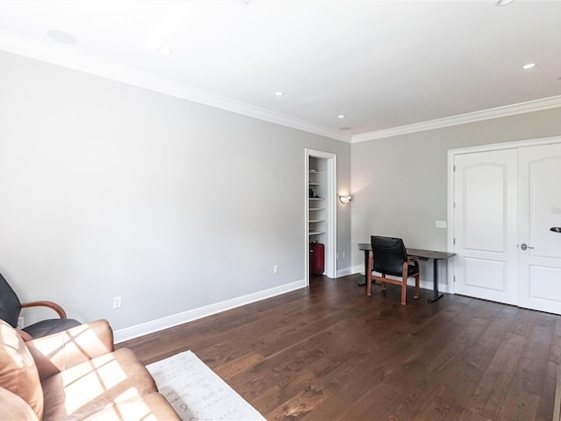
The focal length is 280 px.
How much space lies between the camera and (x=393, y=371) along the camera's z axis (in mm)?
2448

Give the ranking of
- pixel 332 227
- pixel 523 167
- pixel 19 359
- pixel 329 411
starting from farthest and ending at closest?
pixel 332 227
pixel 523 167
pixel 329 411
pixel 19 359

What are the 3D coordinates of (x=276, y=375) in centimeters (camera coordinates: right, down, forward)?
(-4, 139, 236)

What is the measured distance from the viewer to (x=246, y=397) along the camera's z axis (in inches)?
81.5

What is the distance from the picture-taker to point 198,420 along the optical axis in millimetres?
1837

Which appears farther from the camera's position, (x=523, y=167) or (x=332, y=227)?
(x=332, y=227)

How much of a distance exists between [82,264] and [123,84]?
1.86m

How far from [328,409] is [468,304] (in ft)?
10.4

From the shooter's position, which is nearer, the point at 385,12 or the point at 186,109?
the point at 385,12

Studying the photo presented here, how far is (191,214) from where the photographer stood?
3368mm

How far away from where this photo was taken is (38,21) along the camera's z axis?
6.76 ft

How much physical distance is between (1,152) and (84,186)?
626mm

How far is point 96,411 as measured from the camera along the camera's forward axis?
134 centimetres

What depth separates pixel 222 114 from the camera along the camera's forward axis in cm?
366

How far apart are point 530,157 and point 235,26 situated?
4194 mm

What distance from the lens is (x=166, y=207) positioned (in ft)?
10.4

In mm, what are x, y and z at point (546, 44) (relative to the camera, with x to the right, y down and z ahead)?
(2293, -1429, 2505)

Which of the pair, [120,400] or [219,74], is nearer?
[120,400]

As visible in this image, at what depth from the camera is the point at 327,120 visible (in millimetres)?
4578

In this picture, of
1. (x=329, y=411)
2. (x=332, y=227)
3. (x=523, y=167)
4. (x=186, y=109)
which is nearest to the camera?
(x=329, y=411)

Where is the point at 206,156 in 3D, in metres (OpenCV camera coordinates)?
(-0.94, -0.68, 3.50)

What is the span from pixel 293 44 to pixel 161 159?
71.7 inches

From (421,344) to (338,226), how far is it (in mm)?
2824
